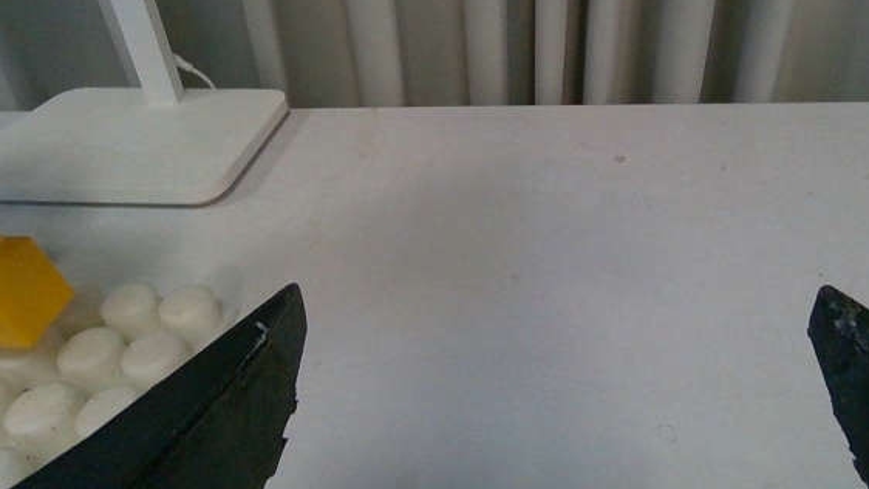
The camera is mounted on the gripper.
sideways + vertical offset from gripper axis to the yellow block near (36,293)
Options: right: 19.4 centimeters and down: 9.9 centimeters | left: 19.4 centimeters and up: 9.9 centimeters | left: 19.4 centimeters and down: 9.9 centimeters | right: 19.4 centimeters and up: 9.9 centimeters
left: 19.4 centimeters and down: 9.9 centimeters
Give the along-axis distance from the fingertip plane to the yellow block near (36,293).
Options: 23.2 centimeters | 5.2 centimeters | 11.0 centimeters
11.0 centimeters
